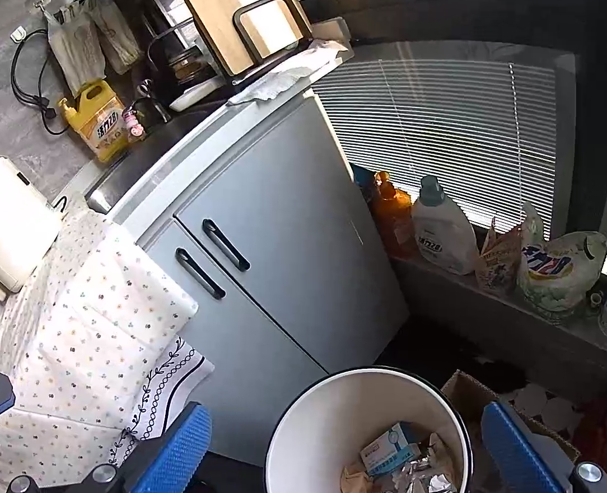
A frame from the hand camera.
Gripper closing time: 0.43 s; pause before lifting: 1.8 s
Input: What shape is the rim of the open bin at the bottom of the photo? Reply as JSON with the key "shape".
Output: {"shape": "round"}
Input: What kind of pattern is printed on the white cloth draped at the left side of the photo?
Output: The cloth has a scattered pattern of small, colored motifs on a white background.
Input: How far are the grey cabinet near (283, 267) and the point at (514, 205) from each other? Roughly is fine.
Output: 501 mm
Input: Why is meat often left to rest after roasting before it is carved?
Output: Resting helps the meat hold on to more of its juices when it is cut.
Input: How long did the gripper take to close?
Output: 0.43 s
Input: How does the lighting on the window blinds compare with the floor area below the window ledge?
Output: The blinds are brightly lit, while the floor area below the ledge is dark and shadowed.
